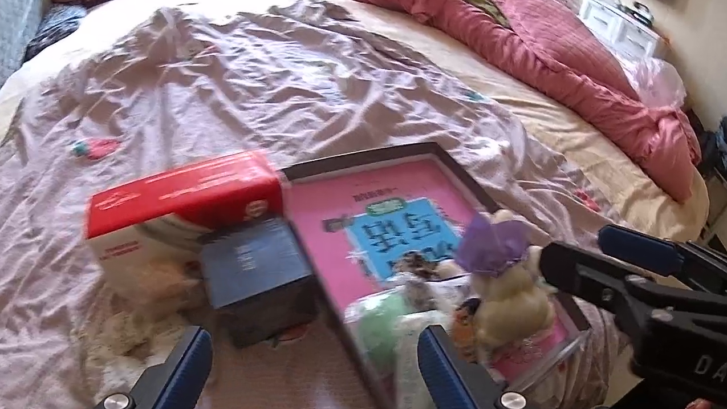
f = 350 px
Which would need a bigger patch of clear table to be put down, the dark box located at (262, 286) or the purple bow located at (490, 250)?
the dark box
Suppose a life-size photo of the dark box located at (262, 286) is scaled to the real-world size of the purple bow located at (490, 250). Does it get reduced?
yes
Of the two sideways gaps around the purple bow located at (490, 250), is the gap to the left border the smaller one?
no
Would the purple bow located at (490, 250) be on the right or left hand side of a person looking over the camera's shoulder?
right
